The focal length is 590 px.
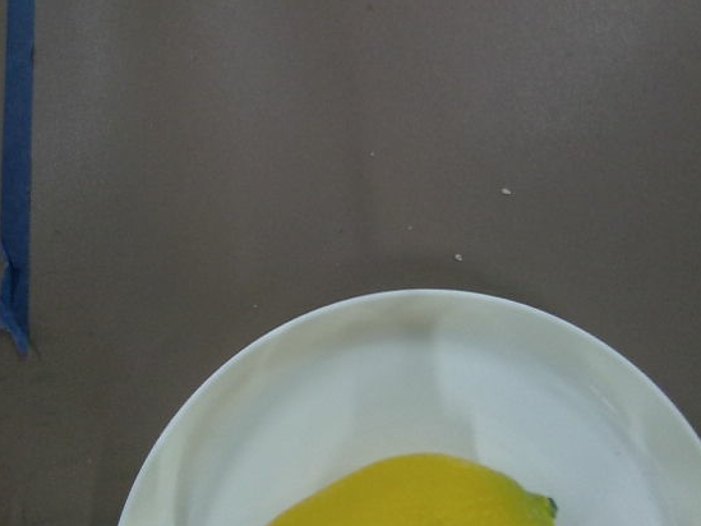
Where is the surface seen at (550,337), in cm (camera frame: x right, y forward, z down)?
(6.1, 18.0, 2.3)

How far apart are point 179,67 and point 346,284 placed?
0.09 metres

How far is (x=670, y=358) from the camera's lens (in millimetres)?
196

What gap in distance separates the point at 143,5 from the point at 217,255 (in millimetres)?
91

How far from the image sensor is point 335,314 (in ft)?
0.58

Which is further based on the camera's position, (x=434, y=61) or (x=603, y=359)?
(x=434, y=61)

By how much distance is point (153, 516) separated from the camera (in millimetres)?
173

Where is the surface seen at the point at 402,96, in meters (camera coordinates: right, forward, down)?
(0.018, 0.203, -0.057)

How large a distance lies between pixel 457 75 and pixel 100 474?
177mm

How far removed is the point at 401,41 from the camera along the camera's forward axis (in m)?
0.20

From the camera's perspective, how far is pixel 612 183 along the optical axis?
0.662 ft

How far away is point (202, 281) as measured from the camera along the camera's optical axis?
0.20 metres

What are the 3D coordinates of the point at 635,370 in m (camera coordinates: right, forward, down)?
(0.084, 0.175, 0.032)

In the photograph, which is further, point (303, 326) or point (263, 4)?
point (263, 4)

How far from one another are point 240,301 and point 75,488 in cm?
7.9

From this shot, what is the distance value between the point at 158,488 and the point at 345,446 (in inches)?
2.24

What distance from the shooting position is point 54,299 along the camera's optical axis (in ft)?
0.63

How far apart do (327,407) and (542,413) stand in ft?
0.22

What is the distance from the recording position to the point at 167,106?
0.20 metres

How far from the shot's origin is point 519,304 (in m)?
0.18

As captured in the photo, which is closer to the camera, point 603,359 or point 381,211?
point 603,359
